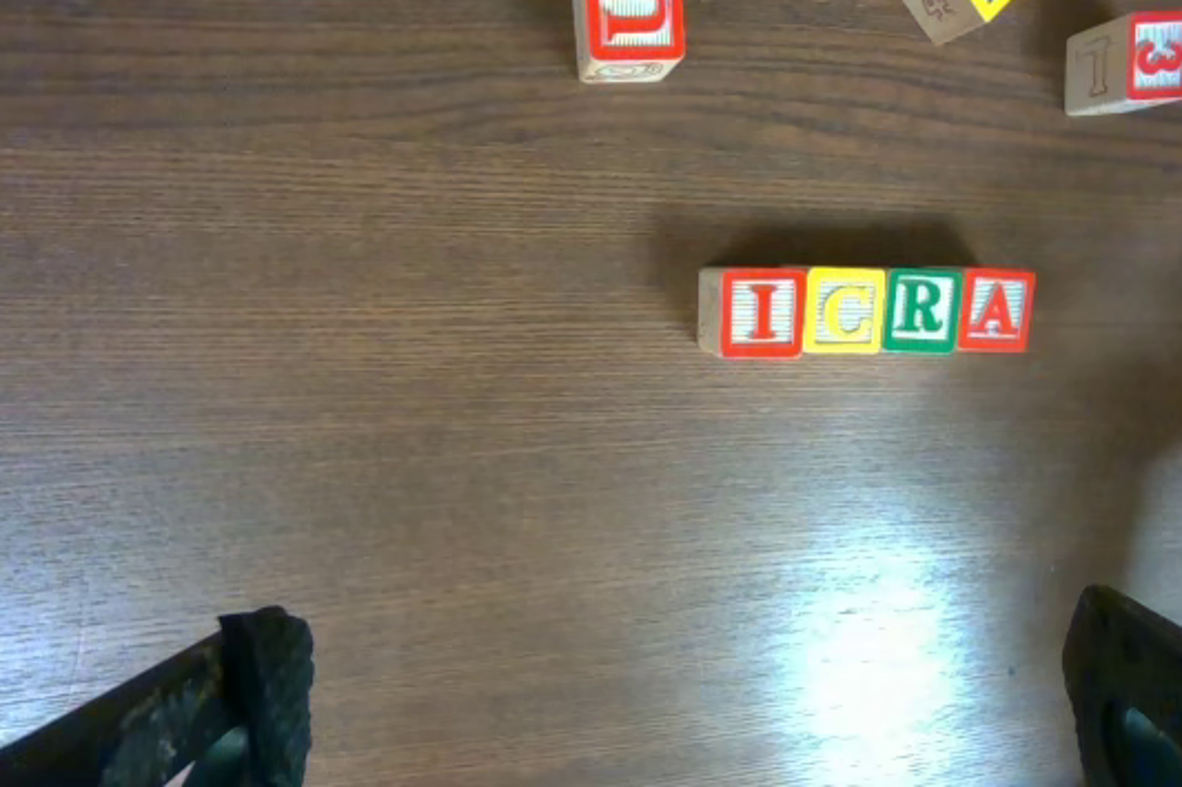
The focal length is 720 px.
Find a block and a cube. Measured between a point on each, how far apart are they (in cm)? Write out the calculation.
Block: pixel (637, 45), depth: about 22.1 cm
Cube: pixel (750, 298), depth: about 24.4 cm
Difference across the image: about 8.4 cm
Depth difference = 24.4 - 22.1 = 2.3 cm
Total distance = sqrt(difference across the image^2 + depth difference^2) = sqrt(8.4^2 + 2.3^2) = 8.7 cm
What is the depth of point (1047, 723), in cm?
34.9
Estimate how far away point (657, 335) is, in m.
0.271
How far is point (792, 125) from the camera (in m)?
0.267
